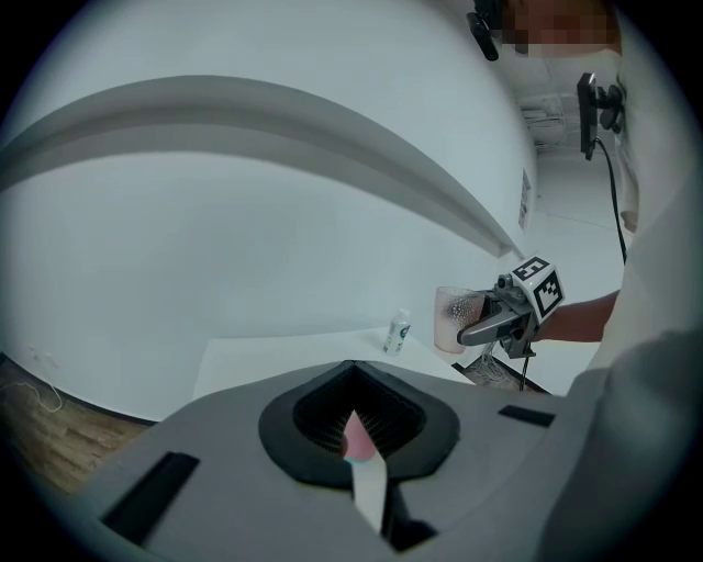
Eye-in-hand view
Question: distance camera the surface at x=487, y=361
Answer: 1.754 m

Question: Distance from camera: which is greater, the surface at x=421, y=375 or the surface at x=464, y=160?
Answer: the surface at x=464, y=160

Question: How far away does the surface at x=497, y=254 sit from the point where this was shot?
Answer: 1.274 m

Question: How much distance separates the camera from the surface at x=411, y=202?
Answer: 0.670 m

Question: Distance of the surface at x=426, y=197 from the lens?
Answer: 0.699 m

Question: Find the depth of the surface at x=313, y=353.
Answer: 0.504 m

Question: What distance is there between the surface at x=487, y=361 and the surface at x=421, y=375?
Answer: 2.664 m

